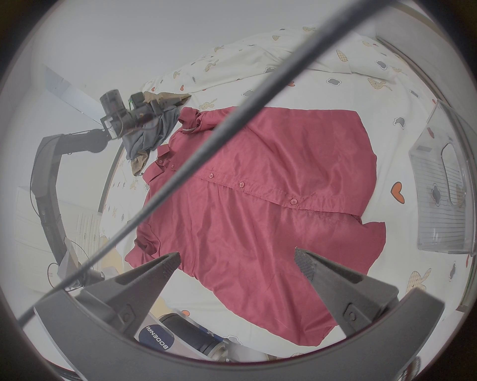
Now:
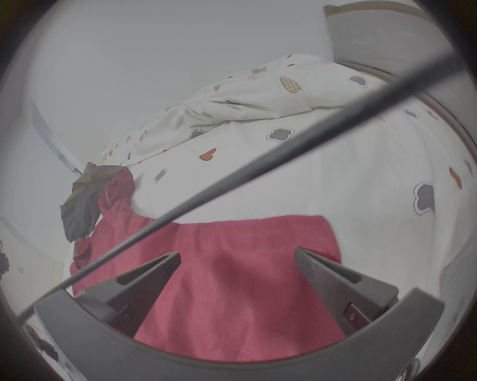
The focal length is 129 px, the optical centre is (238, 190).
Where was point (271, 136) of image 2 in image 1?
[329, 81]
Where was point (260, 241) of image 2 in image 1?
[333, 114]
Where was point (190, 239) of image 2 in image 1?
[299, 114]
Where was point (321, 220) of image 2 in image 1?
[353, 112]
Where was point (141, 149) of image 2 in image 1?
[207, 78]
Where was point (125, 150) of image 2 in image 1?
[176, 83]
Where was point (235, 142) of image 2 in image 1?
[307, 80]
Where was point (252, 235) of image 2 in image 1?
[330, 112]
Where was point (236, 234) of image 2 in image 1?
[323, 112]
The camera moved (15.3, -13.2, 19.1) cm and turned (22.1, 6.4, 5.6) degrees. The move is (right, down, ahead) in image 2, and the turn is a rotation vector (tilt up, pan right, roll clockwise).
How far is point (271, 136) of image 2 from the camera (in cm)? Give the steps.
In image 1: (329, 81)
Lens distortion: too large to triangulate
Depth: about 20.6 cm
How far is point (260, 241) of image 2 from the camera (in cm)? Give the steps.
In image 1: (333, 114)
Lens distortion: too large to triangulate
Depth: about 10.3 cm
